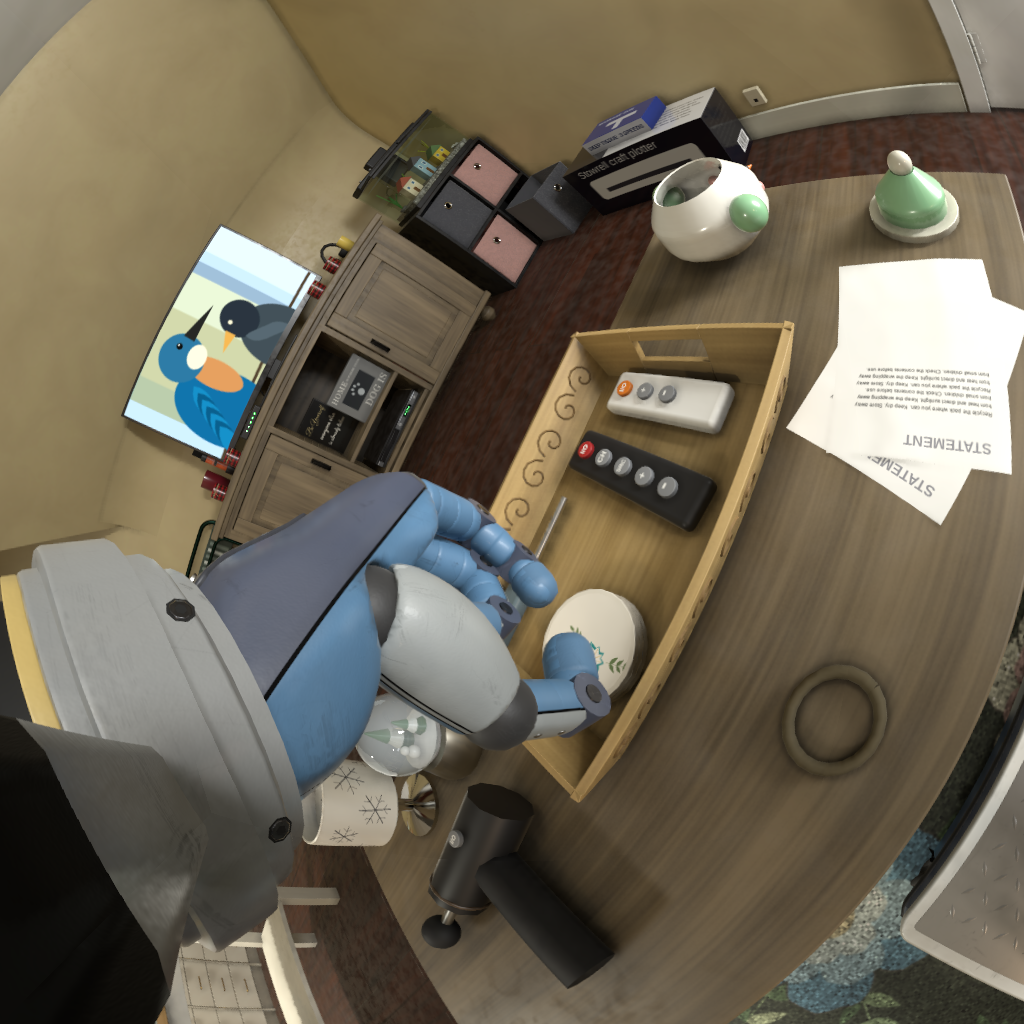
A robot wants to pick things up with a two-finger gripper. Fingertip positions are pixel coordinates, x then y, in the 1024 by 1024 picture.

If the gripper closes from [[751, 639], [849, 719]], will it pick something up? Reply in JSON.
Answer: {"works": false, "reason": "slips"}

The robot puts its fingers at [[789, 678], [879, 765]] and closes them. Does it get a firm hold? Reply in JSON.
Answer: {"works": true}

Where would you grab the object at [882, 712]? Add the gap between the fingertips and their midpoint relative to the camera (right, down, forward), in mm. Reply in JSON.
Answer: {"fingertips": [[815, 653], [849, 790]], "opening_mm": 90, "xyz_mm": [190, 123, 194]}

